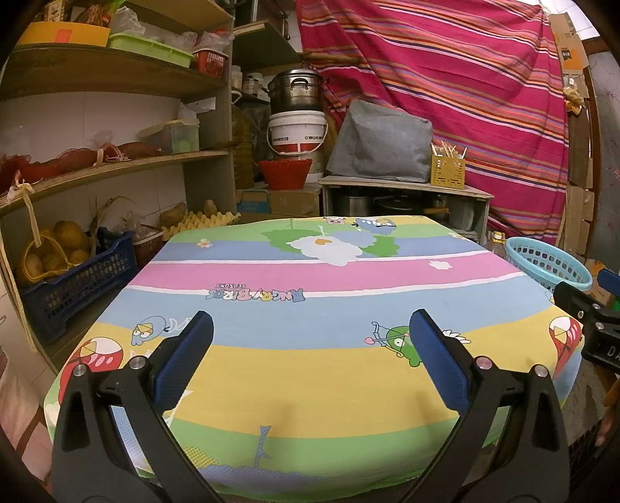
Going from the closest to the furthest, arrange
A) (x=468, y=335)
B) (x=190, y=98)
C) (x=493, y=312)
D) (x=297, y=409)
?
1. (x=297, y=409)
2. (x=468, y=335)
3. (x=493, y=312)
4. (x=190, y=98)

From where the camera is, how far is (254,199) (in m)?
0.944

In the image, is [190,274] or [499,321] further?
[190,274]

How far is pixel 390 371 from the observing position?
7.38 inches

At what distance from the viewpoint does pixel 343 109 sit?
1.199m

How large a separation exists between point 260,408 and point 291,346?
0.254 ft

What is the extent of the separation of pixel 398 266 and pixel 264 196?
26.83 inches

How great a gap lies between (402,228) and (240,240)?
387 mm

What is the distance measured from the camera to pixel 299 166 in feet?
3.103

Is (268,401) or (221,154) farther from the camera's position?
(221,154)

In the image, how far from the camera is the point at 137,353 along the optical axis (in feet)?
0.631

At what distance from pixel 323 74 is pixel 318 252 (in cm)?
124.1

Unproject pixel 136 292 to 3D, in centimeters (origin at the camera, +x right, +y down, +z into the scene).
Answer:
(-28.2, 7.5, 31.1)

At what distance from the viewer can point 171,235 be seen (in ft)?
2.405

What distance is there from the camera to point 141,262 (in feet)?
1.801

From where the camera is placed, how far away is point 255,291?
326 millimetres

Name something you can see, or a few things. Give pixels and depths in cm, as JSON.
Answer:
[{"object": "striped pink curtain", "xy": [465, 77], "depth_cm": 88.1}, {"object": "table", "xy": [310, 301], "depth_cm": 30.2}, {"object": "yellow utensil holder", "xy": [447, 170], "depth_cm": 84.6}]

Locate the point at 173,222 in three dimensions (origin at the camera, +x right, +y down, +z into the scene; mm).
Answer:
(-512, -91, 790)
